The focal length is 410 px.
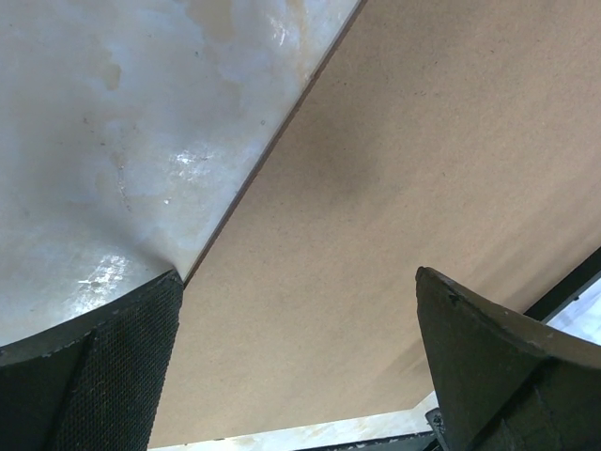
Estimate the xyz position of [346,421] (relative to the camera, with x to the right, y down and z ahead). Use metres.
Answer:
(0.039, 0.166, 0.342)

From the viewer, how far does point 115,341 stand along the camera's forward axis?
0.094 m

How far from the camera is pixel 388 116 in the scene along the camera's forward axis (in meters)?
0.135

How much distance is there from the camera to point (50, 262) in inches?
4.73

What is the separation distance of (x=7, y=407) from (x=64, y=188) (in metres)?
0.063

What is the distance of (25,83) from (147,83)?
26 mm

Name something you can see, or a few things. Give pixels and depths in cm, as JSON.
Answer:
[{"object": "board", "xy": [455, 141], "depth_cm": 15.8}]

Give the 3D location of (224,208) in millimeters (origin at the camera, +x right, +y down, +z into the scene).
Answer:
(-25, -6, 134)

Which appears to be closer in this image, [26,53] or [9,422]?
[9,422]

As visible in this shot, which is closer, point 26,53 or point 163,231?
point 26,53

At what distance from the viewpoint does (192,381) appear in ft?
0.648

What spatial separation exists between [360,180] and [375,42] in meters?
0.050

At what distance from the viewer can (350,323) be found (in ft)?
0.736

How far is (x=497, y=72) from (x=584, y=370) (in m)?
0.114

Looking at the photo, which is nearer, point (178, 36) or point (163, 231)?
point (178, 36)

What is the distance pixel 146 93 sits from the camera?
0.099 metres

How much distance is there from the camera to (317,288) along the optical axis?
188 millimetres

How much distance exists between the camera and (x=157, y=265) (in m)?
0.138
